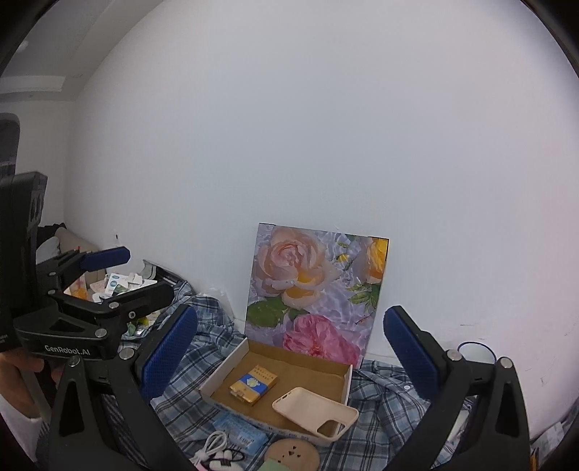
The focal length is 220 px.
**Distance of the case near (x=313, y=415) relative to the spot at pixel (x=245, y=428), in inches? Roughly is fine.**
around 4 in

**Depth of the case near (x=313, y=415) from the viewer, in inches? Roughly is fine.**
around 11 in

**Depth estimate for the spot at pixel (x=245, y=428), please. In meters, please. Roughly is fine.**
around 0.25 m

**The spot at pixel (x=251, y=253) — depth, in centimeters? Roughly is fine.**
around 56 cm

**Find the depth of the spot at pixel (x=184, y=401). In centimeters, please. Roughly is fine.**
around 30 cm

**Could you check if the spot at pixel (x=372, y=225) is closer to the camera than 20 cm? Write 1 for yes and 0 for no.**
0

